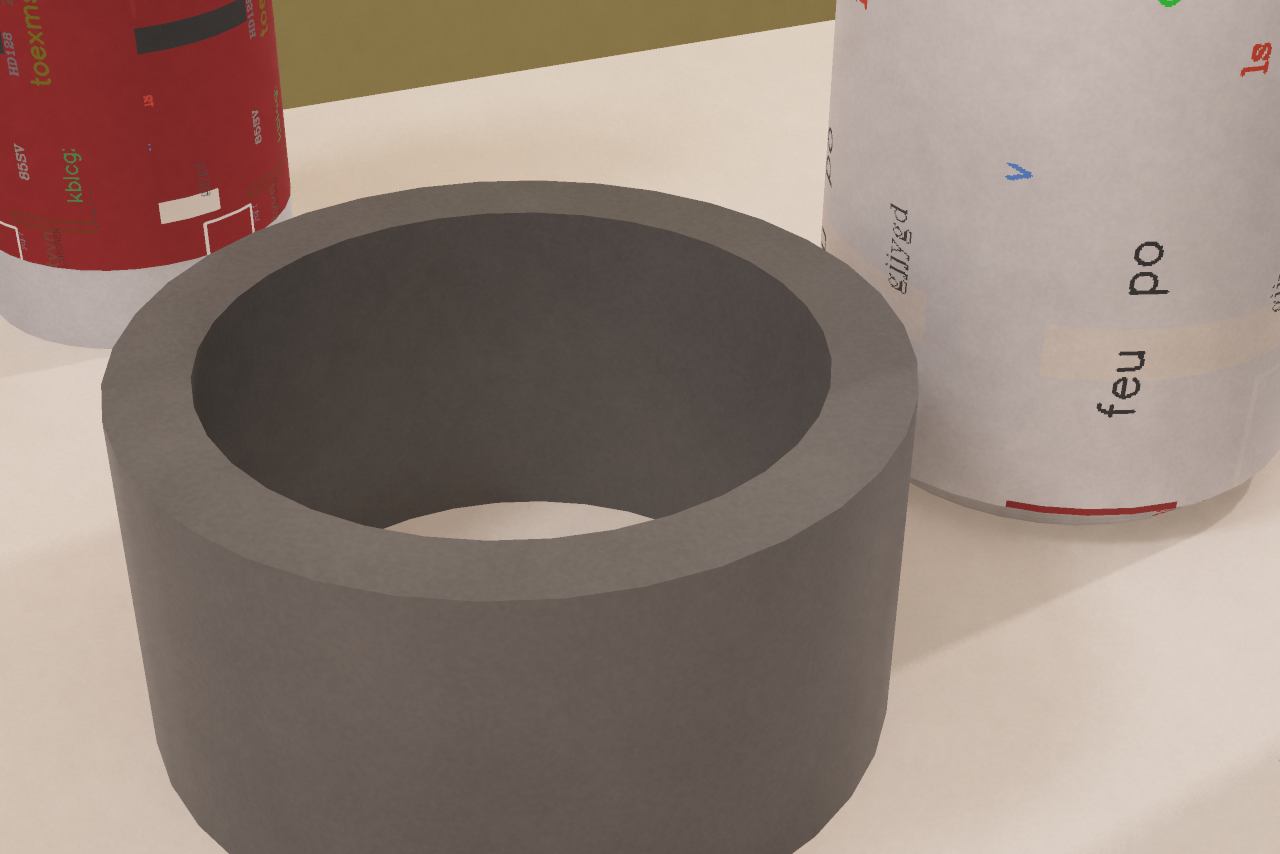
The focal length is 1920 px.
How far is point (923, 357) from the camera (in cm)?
27.2
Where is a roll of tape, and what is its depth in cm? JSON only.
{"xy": [521, 646], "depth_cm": 19.2}
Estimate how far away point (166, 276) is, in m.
0.319
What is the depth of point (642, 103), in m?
0.414
